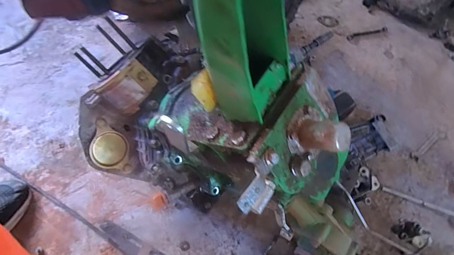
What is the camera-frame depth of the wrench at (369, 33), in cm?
95.9
